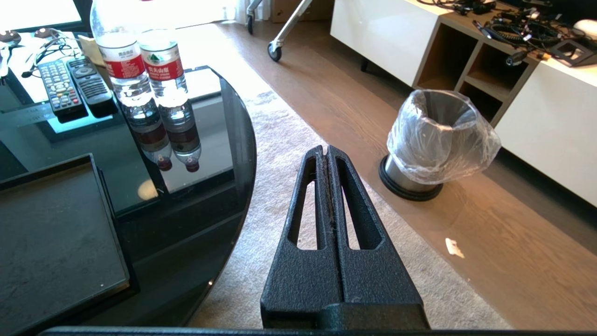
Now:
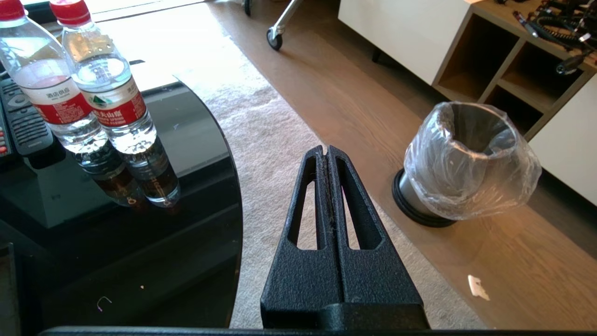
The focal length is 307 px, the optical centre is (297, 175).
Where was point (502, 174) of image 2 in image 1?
[466, 144]
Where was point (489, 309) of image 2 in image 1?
[464, 264]
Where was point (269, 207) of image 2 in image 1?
[271, 184]
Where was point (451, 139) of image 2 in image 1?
[423, 115]
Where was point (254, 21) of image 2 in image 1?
[256, 38]
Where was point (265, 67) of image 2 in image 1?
[266, 75]
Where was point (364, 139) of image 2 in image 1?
[354, 132]
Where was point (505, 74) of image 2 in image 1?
[471, 72]
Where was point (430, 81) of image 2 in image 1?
[410, 83]
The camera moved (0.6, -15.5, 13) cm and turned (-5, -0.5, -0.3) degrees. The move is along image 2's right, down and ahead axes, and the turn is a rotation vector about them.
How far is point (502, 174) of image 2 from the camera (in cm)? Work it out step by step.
Same point in image 1: (466, 144)
Lens distortion: small
With the camera's turn undone = (466, 144) rotated by (5, 0.5, 0.3) degrees = (472, 117)
Shift in y = 117 - 174 = -57 px
Pixels from centre = 117 - 175 = -58 px
Depth = (focal length · move down - pixels from centre · move ahead) / shift = (307 · (-15.5) - (-58) · 13) / (-57) = (-4758.5 - (-754)) / (-57) = -4004.5 / (-57) = 70.3 cm
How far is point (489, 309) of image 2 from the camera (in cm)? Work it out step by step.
Same point in image 1: (464, 264)
Lens distortion: small
With the camera's turn undone = (464, 264) rotated by (5, 0.5, 0.3) degrees = (464, 237)
Shift in y = 237 - 309 = -72 px
Pixels from centre = 237 - 175 = 62 px
Depth = (focal length · move down - pixels from centre · move ahead) / shift = (307 · (-15.5) - 62 · 13) / (-72) = (-4758.5 - 806) / (-72) = -5564.5 / (-72) = 77.3 cm
